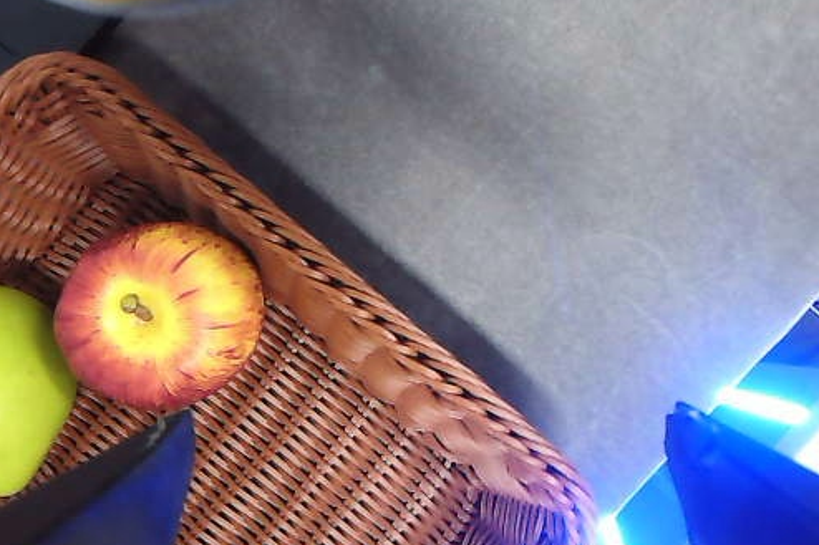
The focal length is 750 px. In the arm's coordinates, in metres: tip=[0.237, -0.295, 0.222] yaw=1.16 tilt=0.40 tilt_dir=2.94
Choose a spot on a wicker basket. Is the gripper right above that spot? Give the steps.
Wicker basket: at (388, 360)
Going straight down, the gripper lands at: (470, 363)
Error right in the image ≈ -0.032 m
Error up in the image ≈ 0.001 m
Image right, in the arm's axes = (cos(yaw), sin(yaw)) = (cos(1.16), sin(1.16)) = (0.399, 0.917)
Image up, in the arm's axes = (-sin(yaw), cos(yaw)) = (-0.917, 0.399)
Move = error right × image right + error up × image up = -0.032 × (0.399, 0.917) + 0.001 × (-0.917, 0.399) = (-0.014, -0.029) m
New position = tip + move = (0.237, -0.295) + (-0.014, -0.029) = (0.223, -0.324) m
Length of the move = √((-0.014)² + (-0.029)²) = 0.032 m
Lined up (within 0.02 m)? 0.032 ≥ 0.02, so no
